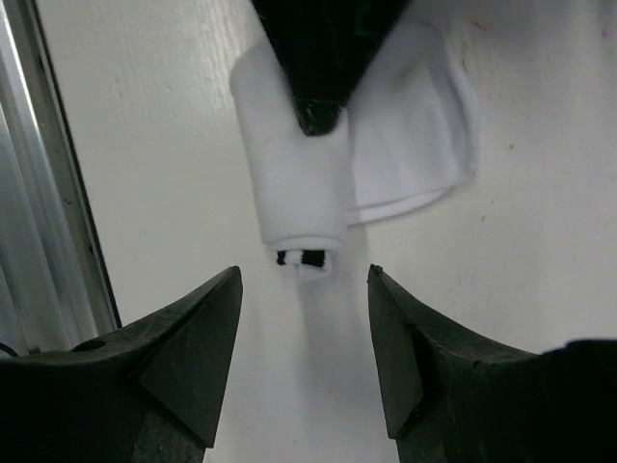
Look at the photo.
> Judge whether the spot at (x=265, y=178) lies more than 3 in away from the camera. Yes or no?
yes
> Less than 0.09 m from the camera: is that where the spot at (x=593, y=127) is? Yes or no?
no
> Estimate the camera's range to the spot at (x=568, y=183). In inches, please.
The spot at (x=568, y=183) sits about 7.8 in away.
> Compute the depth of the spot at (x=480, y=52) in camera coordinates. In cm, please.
Its depth is about 19.0 cm.
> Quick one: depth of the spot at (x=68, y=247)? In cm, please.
22.0 cm.
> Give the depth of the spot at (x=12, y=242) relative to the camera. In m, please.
0.220 m or so.
